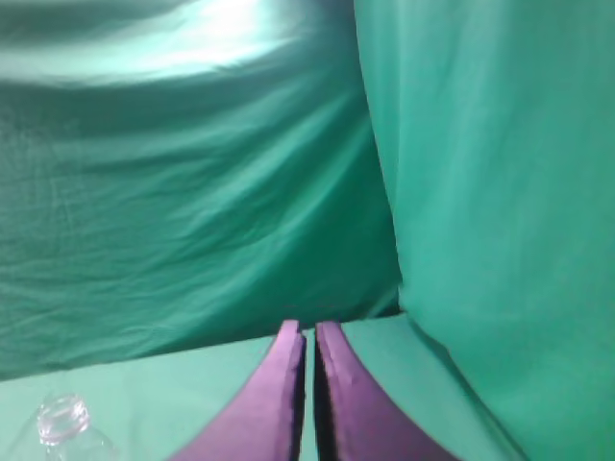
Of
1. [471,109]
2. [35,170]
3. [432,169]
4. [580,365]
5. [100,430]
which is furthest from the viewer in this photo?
[35,170]

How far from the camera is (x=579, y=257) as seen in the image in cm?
31.5

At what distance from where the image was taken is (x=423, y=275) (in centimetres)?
58.6

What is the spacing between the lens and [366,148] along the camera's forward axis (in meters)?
0.672

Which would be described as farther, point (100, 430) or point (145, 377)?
point (145, 377)

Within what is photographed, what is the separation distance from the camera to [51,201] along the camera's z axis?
2.235 feet

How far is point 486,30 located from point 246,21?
35.7cm

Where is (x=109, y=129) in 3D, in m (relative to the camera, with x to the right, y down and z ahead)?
(-0.275, -0.116, 0.652)

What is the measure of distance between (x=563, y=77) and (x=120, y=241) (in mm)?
616

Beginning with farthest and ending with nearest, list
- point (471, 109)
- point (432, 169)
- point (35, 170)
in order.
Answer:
1. point (35, 170)
2. point (432, 169)
3. point (471, 109)

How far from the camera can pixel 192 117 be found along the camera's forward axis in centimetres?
64.6

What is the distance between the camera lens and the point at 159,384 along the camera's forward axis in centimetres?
65.9

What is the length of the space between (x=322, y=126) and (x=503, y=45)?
346 mm

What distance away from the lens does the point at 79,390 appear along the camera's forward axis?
0.676 m

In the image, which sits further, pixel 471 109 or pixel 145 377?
pixel 145 377

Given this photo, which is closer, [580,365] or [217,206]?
[580,365]

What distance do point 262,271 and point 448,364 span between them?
0.987 feet

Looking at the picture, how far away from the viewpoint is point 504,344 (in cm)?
43.9

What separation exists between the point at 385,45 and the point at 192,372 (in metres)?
0.507

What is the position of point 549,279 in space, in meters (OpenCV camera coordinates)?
(0.177, 0.049, 0.350)

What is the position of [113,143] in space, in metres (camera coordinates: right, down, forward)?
(-0.272, -0.097, 0.660)

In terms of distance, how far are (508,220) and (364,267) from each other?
0.391 meters

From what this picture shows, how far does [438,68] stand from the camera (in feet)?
1.386
